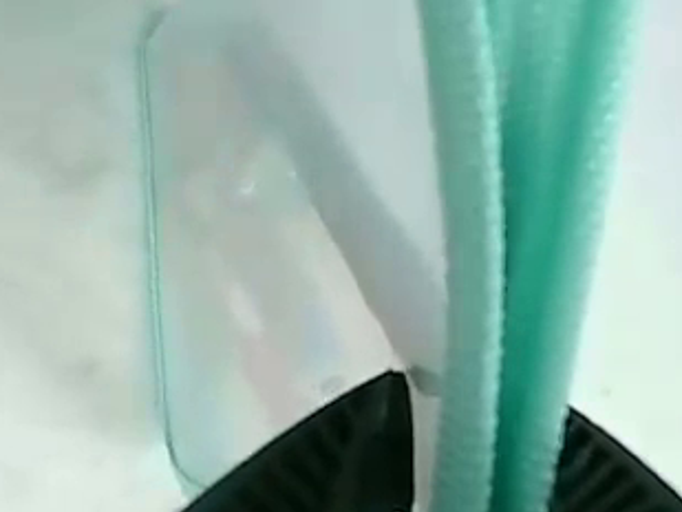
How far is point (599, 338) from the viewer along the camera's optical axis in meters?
0.365

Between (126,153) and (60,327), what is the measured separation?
0.166ft

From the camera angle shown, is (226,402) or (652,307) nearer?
(226,402)

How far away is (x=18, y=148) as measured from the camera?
27.5 centimetres

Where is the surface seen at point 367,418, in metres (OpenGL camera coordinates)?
(0.003, -0.020, -0.123)

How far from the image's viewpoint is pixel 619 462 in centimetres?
10.9

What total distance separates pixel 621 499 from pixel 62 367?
0.674 feet

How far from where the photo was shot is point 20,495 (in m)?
0.276

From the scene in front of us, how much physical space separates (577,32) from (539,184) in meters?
0.017

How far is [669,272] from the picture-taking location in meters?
0.382

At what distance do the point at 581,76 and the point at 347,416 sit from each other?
0.051 meters

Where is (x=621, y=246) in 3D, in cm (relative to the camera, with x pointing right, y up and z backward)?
(10.7, 0.4, -37.0)

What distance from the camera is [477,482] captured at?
105 millimetres

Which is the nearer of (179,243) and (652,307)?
(179,243)

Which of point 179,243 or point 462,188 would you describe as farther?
point 179,243

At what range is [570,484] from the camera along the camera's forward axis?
0.348 ft

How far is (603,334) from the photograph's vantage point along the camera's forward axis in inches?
14.44
